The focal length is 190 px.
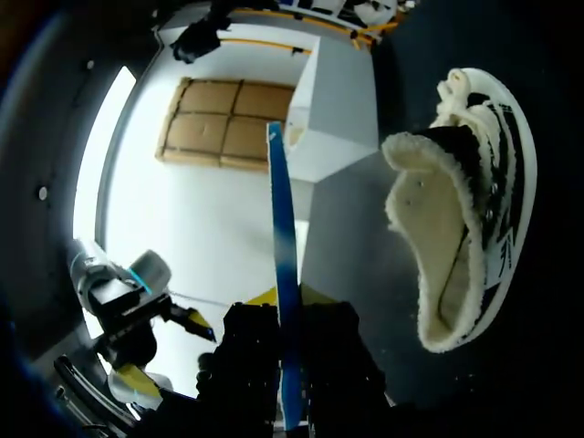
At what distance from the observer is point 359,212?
1.213 feet

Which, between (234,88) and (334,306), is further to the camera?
(234,88)

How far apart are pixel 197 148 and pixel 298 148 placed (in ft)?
4.023

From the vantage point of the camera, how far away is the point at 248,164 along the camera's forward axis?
1.340m

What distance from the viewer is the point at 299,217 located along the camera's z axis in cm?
155.1

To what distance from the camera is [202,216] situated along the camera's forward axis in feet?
4.679

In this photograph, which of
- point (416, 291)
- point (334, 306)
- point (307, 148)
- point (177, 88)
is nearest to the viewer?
point (334, 306)

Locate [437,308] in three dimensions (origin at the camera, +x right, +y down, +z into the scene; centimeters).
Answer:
(13.6, 8.6, 13.0)

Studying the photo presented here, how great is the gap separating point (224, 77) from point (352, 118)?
1.610m

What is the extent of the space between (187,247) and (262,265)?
642 millimetres

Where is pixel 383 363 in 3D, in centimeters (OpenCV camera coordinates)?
(13.4, 21.9, 20.4)

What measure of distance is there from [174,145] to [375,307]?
1620mm

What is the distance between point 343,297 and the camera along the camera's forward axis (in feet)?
1.243

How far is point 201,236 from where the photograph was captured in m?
1.427

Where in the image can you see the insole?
(280, 202)

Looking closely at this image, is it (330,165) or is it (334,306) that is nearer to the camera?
(334,306)

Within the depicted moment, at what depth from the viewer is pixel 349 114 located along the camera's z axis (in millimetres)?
311

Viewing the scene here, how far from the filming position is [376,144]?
32.4 centimetres
